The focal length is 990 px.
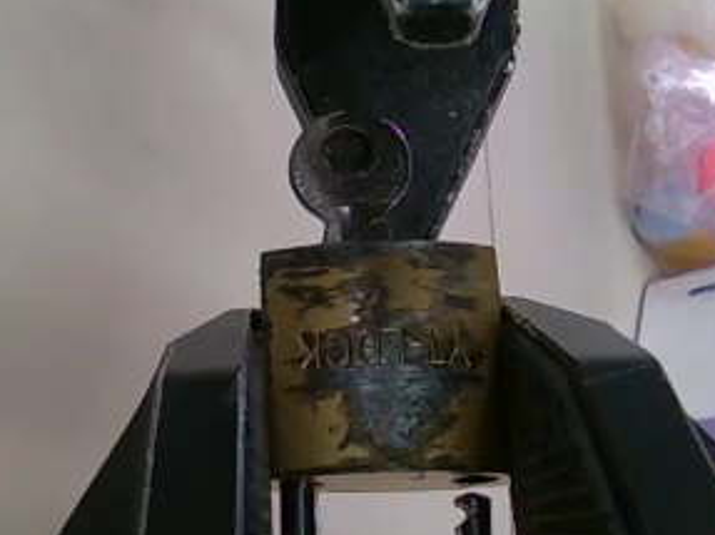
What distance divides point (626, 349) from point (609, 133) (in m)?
0.37

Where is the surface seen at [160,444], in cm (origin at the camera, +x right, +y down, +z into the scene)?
(-1.5, 1.3, 7.3)

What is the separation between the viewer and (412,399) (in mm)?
93

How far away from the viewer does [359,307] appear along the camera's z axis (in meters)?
0.10

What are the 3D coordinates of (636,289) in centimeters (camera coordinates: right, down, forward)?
(11.4, 1.0, 41.9)

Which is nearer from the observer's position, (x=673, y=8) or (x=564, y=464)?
(x=564, y=464)

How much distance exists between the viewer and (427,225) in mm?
108

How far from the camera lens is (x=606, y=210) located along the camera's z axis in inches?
16.48

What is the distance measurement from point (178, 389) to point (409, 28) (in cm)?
4.1

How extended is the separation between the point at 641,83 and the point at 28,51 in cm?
29.6

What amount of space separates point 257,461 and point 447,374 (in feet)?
0.08

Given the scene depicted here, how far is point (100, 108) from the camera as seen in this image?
215 mm

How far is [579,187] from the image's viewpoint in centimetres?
40.5

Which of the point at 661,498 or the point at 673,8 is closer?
the point at 661,498

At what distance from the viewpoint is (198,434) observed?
0.243 feet

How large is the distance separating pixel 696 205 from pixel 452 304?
13.06 inches

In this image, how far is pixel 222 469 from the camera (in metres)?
0.07

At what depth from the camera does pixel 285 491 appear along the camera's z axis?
95mm

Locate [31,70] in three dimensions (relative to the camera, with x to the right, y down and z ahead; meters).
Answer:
(-0.069, -0.042, 0.204)

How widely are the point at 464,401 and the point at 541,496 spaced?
0.045 ft
